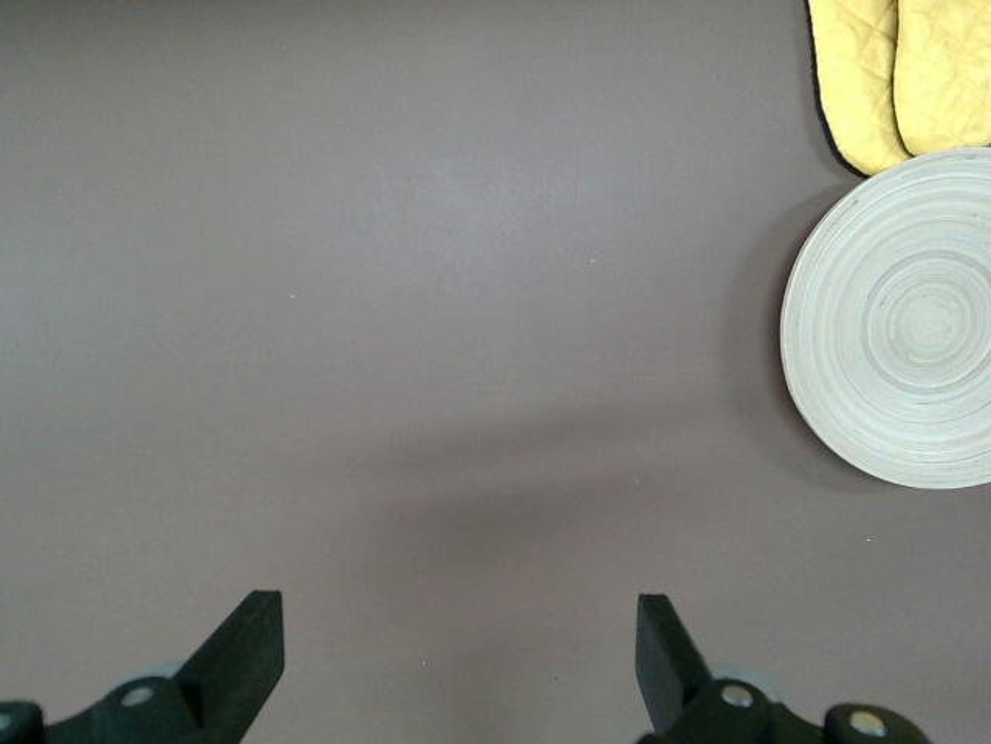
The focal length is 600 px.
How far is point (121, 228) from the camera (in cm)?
54.8
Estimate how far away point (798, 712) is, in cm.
61.4
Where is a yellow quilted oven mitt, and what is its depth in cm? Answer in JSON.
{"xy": [855, 31], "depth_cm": 52.0}
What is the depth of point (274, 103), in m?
0.530
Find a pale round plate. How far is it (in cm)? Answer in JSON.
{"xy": [886, 313], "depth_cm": 54.6}
